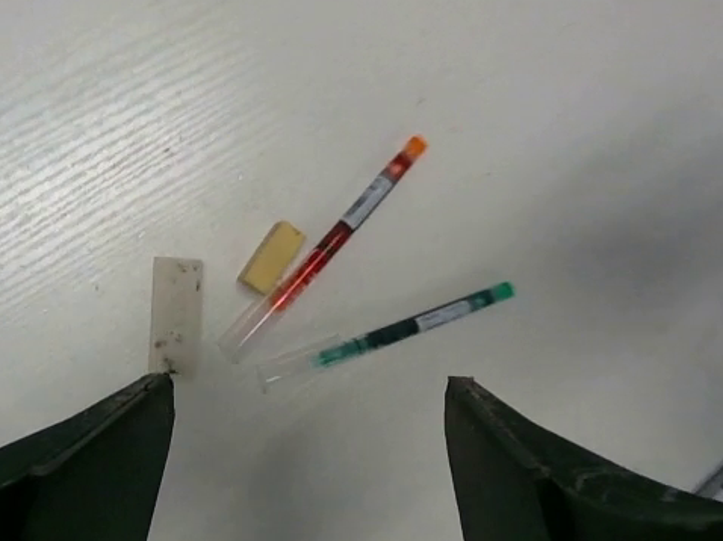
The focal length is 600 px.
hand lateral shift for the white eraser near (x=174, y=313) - left: 7cm
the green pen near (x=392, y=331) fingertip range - 16cm
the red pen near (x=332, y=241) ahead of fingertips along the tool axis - 13cm
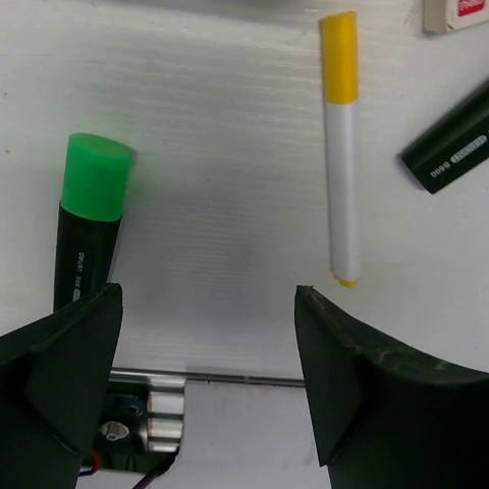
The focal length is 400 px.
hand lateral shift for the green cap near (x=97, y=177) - left: 5cm
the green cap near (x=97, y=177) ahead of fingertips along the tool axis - 5cm
